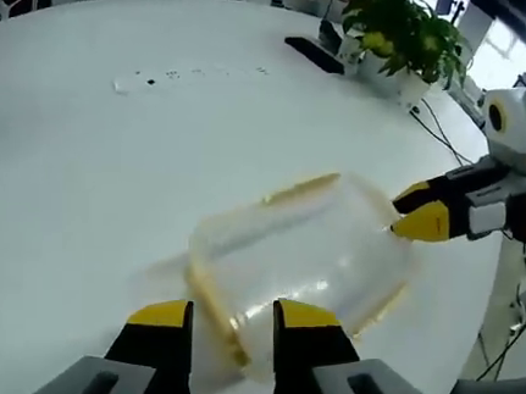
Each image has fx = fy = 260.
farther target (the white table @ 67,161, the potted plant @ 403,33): the potted plant
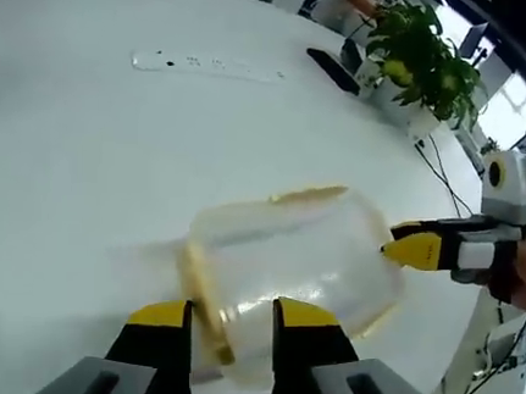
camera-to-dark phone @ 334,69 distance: 0.596m
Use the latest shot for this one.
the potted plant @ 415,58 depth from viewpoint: 0.467m
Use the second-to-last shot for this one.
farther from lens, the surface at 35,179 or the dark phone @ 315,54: the dark phone @ 315,54
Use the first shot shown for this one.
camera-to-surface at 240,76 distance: 0.395m
